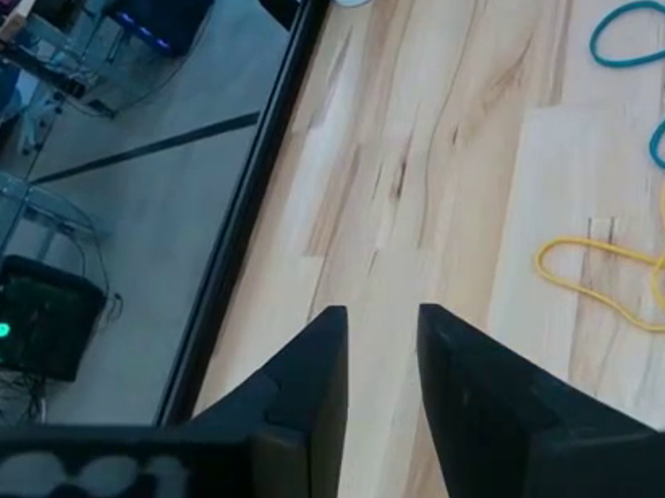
Give me the depth of pixel (x=471, y=277). In meters, please.
=> 0.285
what depth is pixel (x=75, y=225) at
In meters, please.
=> 2.935
Pixel (x=110, y=49) is how far from pixel (x=471, y=277)? In meters, please.
=> 3.373
If I drew a straight line from pixel (x=151, y=196) to pixel (x=413, y=122), how long would it be? In meters, please.
=> 2.521
How far are pixel (x=298, y=165) and pixel (x=169, y=456) from each other? In meters, please.
=> 0.409
Find the depth of pixel (x=169, y=456). In meters, please.
=> 0.036
